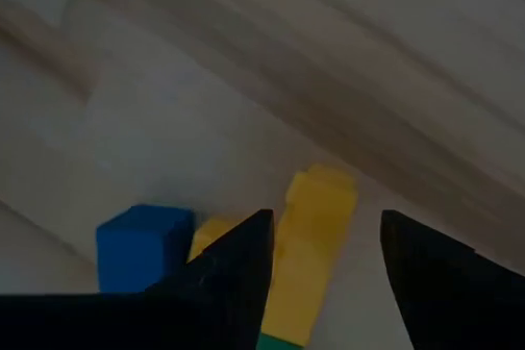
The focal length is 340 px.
> Is the small blue cube at (145, 244) lost if only the right half of the frame is kept?
yes
> Shove the small blue cube at (145, 244) toward the long yellow brick at (313, 241): does it go left or right in this picture?
right
